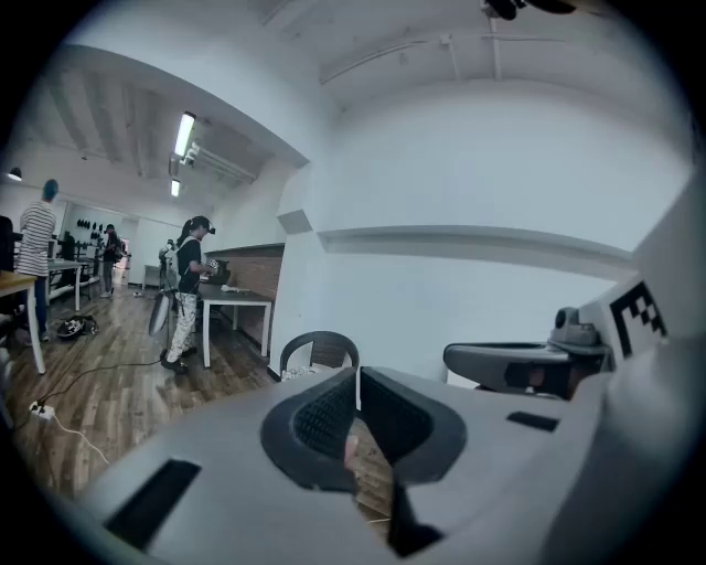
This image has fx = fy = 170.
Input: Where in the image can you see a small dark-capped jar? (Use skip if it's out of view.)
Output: skip
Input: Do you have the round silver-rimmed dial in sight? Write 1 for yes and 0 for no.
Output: 0
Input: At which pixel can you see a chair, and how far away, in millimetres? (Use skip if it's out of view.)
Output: (322,351), 1242 millimetres
